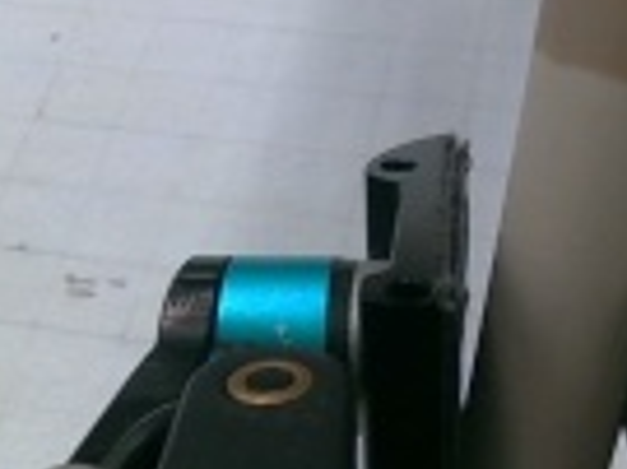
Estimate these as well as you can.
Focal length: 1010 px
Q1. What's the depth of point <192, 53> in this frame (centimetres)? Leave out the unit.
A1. 29.1

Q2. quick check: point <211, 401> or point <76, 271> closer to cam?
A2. point <211, 401>

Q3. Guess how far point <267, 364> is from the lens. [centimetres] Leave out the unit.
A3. 7.1

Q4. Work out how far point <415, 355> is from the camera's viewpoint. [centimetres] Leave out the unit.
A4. 7.5

